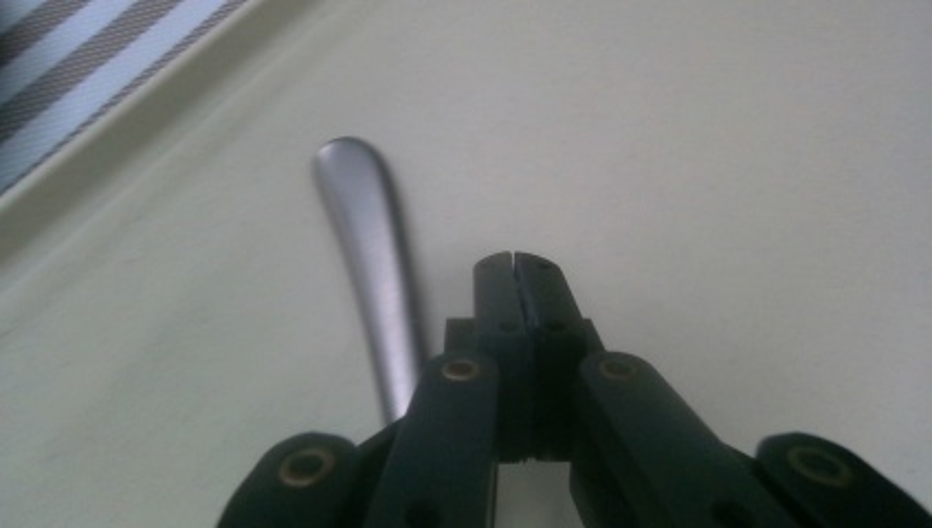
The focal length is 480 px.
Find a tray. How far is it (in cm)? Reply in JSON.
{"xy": [713, 166], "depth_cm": 13.5}
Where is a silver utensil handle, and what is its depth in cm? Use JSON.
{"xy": [368, 258], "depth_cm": 11.8}
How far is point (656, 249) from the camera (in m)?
0.12
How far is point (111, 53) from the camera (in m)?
0.14
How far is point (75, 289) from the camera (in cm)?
11.1
